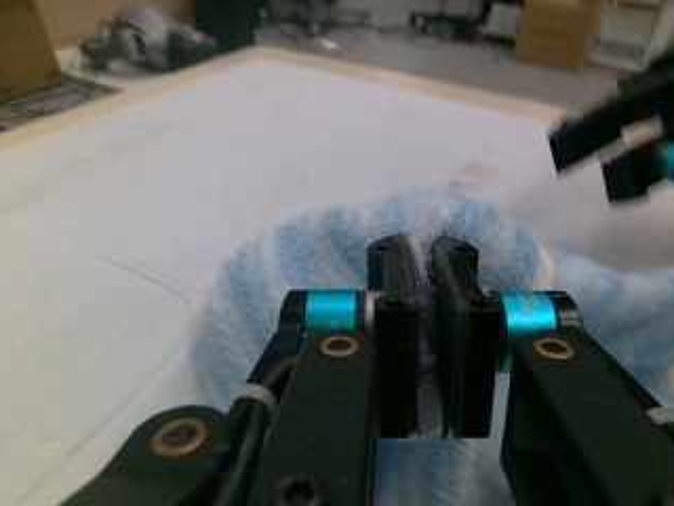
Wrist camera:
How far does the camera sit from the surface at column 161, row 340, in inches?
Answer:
8.0 inches.
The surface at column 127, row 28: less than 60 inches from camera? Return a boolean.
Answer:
False
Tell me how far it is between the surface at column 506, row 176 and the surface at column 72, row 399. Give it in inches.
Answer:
11.7 inches.
